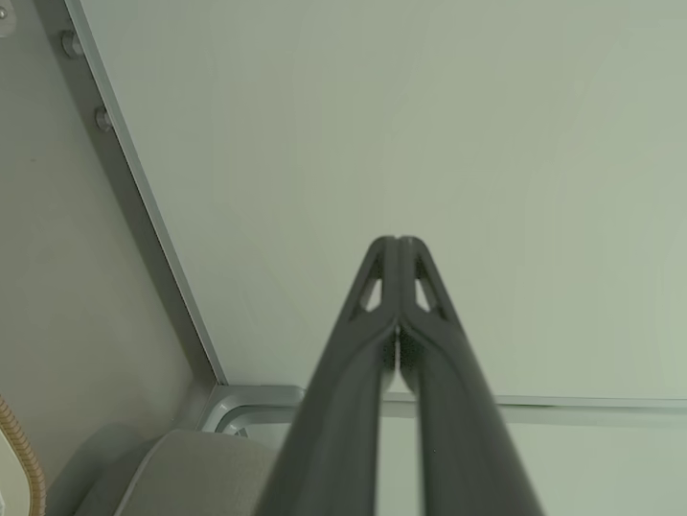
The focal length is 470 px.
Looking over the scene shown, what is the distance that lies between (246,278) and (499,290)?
406 millimetres

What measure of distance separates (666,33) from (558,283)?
362 mm

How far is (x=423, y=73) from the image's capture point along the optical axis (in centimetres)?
53.8

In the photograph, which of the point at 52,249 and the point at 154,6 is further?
the point at 52,249

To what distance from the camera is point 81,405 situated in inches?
27.19

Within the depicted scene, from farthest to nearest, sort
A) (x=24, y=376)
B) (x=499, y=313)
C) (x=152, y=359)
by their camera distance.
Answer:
1. (x=152, y=359)
2. (x=499, y=313)
3. (x=24, y=376)

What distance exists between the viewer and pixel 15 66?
1.872 ft

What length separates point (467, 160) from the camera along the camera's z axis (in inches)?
23.33

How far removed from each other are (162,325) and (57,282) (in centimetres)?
25.0

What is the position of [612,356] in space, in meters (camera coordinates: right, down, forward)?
(0.446, 0.163, 0.740)

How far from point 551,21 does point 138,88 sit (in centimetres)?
51.9

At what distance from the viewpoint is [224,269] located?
78.0 cm

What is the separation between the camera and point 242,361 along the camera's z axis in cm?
91.0

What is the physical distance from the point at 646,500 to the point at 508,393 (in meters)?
0.41

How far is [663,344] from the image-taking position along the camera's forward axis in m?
0.70

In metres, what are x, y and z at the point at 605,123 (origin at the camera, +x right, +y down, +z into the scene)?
(0.315, -0.162, 0.522)

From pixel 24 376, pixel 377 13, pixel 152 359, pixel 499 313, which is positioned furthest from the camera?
pixel 152 359

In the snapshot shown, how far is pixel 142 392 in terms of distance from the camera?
2.699ft

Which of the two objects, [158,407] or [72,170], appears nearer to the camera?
[72,170]

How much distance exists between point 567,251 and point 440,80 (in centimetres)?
30.7

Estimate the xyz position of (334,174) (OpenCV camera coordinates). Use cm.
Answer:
(-1.0, -11.7, 64.2)

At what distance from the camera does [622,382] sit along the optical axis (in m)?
0.77

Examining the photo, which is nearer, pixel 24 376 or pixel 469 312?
pixel 24 376
